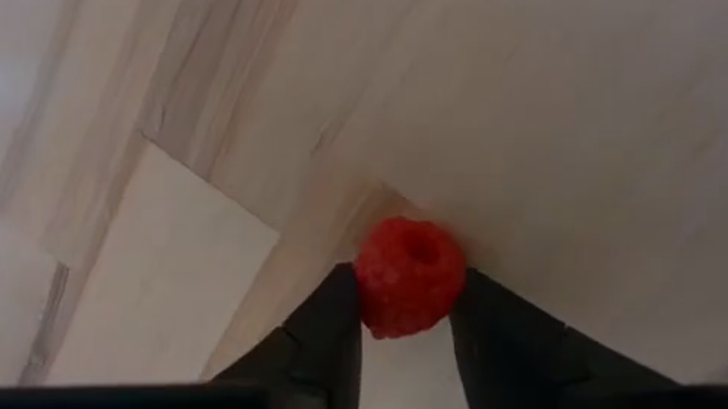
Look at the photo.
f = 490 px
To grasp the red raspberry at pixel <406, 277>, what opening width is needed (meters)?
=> 0.021 m
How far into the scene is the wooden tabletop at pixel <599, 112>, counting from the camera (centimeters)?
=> 8.9 cm
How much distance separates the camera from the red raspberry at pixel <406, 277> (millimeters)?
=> 88 mm
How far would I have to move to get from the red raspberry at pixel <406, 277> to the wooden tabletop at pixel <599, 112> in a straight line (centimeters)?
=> 4.7 cm
